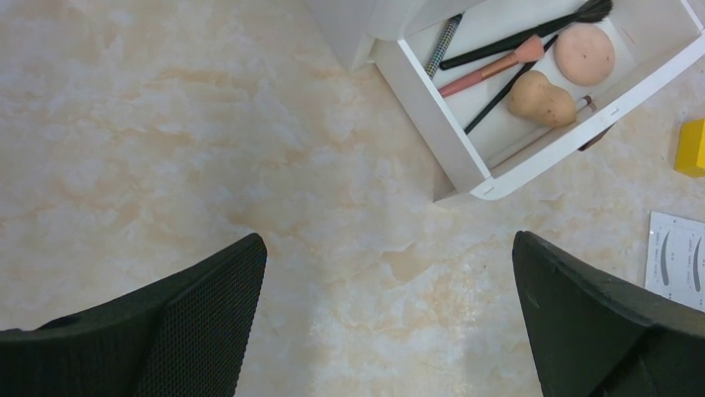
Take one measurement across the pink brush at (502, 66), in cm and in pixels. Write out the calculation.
Real size: about 9.0 cm
Endpoints: (455, 93), (542, 44)
Size in the image = sqrt((542 - 455)^2 + (93 - 44)^2) = 100 px
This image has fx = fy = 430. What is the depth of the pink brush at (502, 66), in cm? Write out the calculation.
Depth = focal length * real size / size in the image = 430 * 9.0 / 100 = 38.7 cm
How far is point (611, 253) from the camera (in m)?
0.390
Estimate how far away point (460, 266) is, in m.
0.357
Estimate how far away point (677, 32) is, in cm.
36.4
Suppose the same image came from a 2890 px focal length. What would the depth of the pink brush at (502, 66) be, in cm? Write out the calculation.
Depth = focal length * real size / size in the image = 2890 * 9.0 / 100 = 260.1 cm
